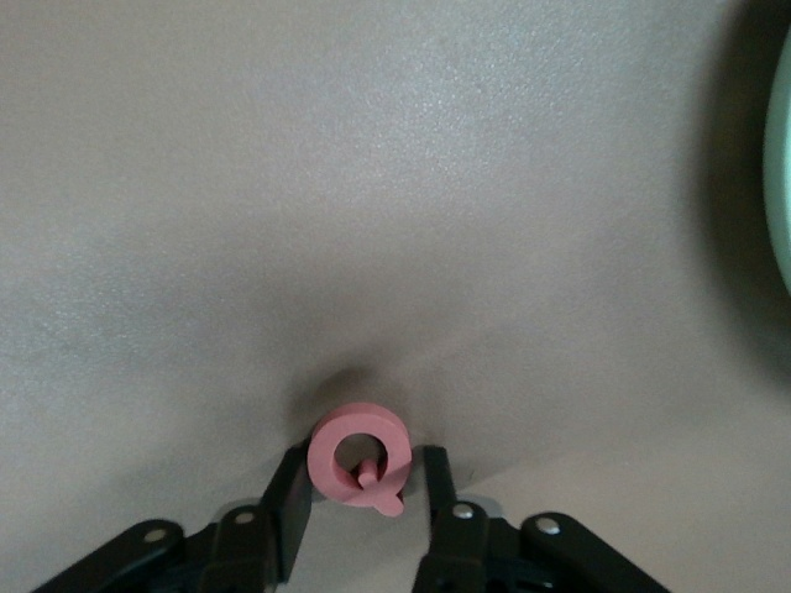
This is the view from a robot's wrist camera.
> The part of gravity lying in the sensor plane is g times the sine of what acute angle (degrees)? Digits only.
11
